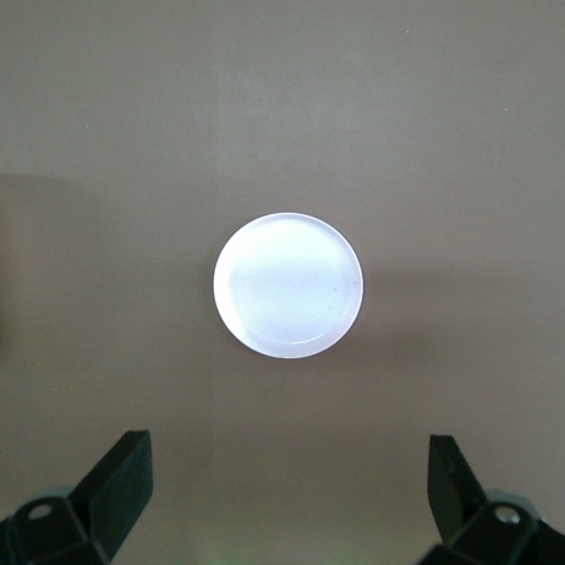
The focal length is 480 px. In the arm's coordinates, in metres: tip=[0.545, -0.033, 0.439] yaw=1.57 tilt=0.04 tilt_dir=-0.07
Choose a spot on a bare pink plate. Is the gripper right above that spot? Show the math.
Bare pink plate: at (288, 284)
Where the gripper would land: (314, 267)
Error right in the image ≈ -0.034 m
Error up in the image ≈ -0.022 m
Image right, in the arm's axes = (cos(yaw), sin(yaw)) = (cos(1.57), sin(1.57)) = (0.001, 1.000)
Image up, in the arm's axes = (-sin(yaw), cos(yaw)) = (-1.000, 0.001)
Move = error right · image right + error up · image up = -0.034 · (0.001, 1.000) + (-0.022) · (-1.000, 0.001) = (0.022, -0.034) m
Target = tip + move = (0.545, -0.033) + (0.022, -0.034) = (0.567, -0.067) m
Distance to move = √(0.022² + (-0.034)²) = 0.040 m
Lined up (within 0.02 m)? 0.040 ≥ 0.02, so no
